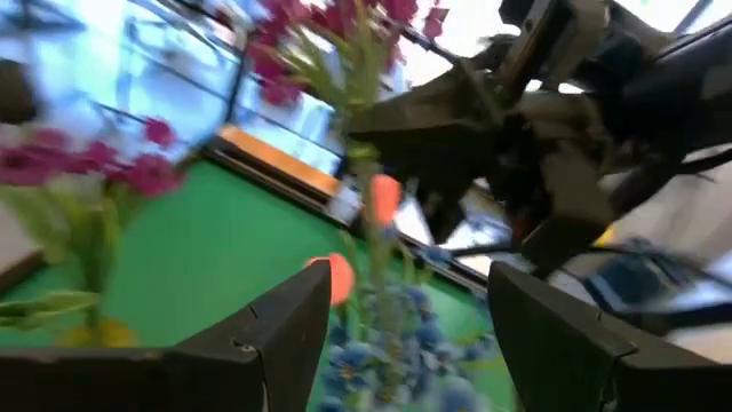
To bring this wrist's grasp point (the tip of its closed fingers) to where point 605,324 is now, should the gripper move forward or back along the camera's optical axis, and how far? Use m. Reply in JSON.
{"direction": "back", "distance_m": 0.042}

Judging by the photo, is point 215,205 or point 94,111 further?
point 94,111

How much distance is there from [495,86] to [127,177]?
0.957ft

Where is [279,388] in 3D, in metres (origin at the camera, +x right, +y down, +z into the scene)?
(-0.017, 0.033, 0.069)

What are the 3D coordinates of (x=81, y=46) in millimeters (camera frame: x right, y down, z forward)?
(-1966, -1117, 2504)

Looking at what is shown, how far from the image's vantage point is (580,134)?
0.211 meters

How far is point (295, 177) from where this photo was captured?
2.726 ft

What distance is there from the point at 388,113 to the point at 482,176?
0.236ft

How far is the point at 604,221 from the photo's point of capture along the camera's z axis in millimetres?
187

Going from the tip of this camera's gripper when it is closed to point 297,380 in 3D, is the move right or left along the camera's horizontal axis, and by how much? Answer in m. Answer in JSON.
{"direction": "left", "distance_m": 0.026}

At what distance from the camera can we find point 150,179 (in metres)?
0.309

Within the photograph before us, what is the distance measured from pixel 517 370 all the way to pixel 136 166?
0.320 m

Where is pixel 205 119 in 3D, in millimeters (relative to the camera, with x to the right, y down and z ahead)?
(-1104, -607, 2483)

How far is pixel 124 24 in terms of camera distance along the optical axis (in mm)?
2927

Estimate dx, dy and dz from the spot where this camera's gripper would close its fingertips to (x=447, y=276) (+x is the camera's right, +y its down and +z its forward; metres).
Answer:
(0.163, 0.128, 0.709)

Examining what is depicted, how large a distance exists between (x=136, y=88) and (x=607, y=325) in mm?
2910

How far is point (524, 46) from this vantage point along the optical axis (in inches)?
7.44

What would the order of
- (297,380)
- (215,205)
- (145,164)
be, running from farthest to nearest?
(215,205)
(145,164)
(297,380)

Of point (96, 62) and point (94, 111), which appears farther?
point (96, 62)

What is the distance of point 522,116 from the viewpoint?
197mm

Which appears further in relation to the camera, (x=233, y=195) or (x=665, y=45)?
(x=233, y=195)

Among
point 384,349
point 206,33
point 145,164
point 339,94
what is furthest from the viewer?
point 206,33

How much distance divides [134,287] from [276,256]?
0.220 meters

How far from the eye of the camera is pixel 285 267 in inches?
25.26

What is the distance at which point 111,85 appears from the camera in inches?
90.60

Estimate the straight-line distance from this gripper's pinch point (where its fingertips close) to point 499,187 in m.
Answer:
0.131

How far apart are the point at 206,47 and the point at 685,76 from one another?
3.663m
